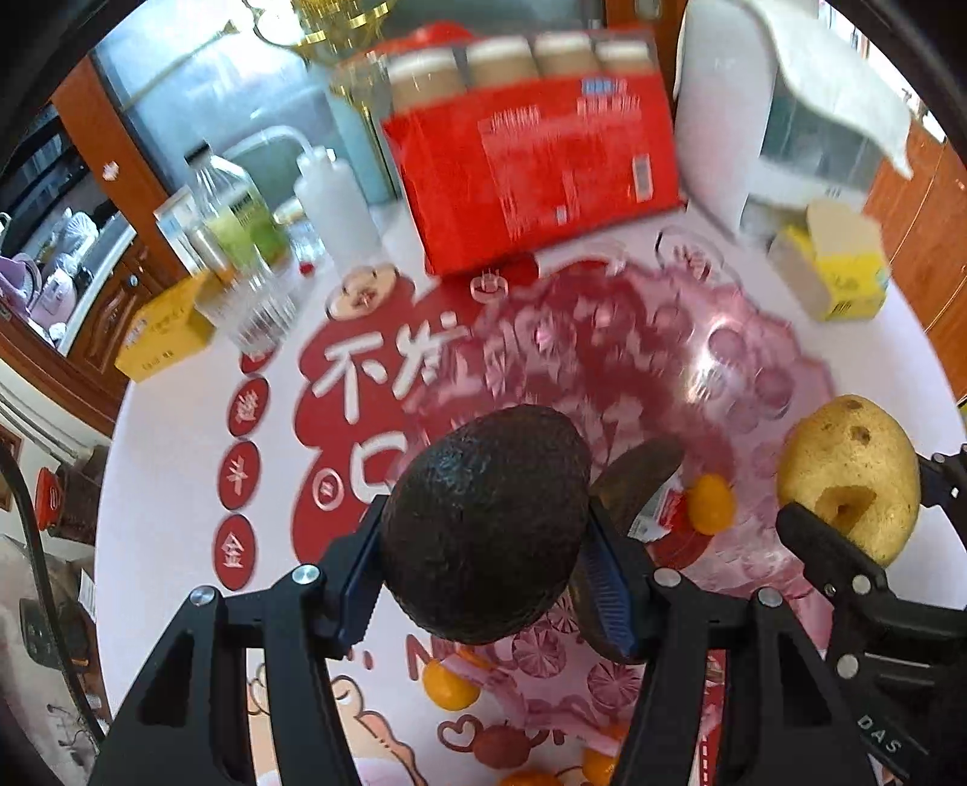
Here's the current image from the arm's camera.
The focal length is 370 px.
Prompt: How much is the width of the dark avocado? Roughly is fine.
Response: 0.05 metres

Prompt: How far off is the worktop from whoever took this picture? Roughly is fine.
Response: 0.30 metres

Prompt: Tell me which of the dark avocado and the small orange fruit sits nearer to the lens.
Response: the dark avocado

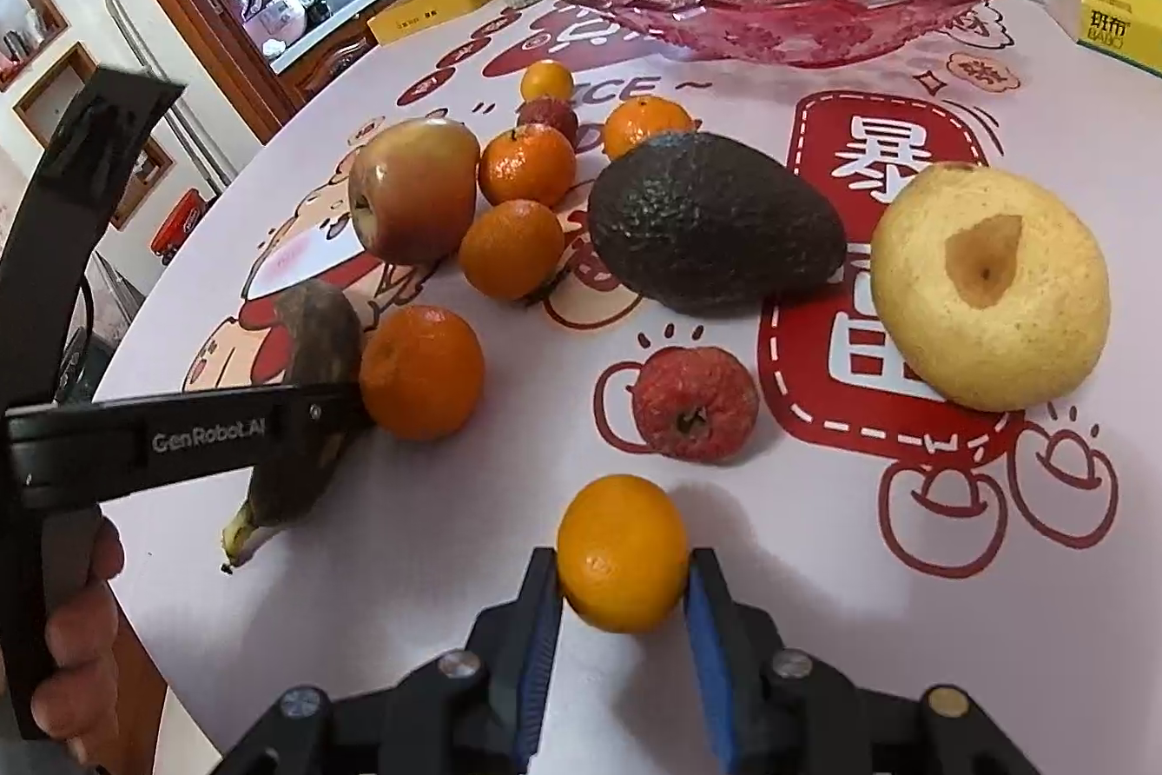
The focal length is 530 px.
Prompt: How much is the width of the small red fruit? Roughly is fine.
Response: 0.03 metres

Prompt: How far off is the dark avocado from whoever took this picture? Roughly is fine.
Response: 0.14 metres

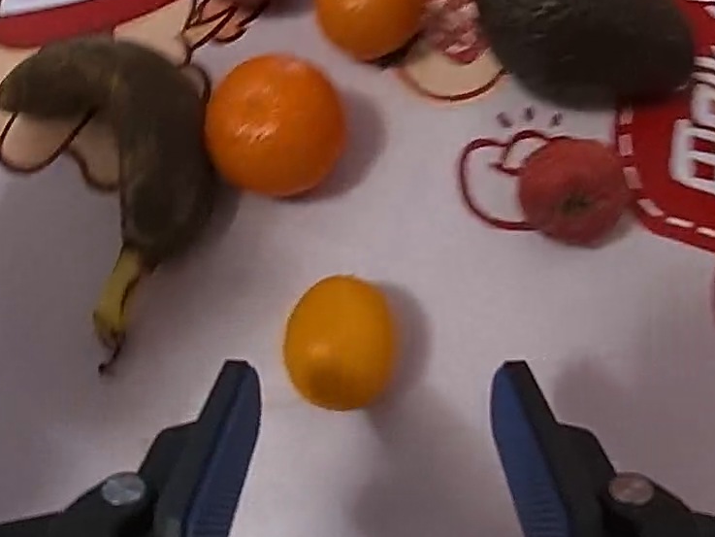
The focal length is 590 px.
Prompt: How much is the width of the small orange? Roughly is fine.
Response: 0.03 metres

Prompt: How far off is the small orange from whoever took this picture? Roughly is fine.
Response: 0.15 metres

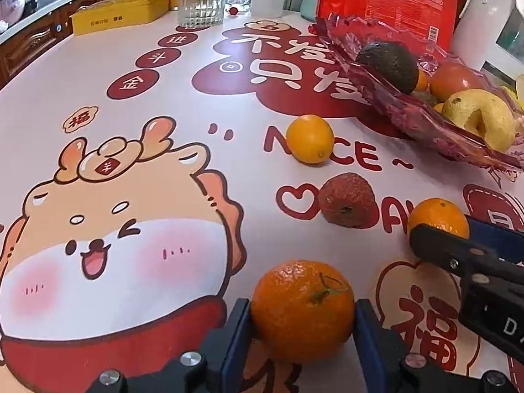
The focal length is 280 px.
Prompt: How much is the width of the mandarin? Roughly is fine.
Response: 0.04 metres

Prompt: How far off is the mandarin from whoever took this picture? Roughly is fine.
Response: 0.10 metres

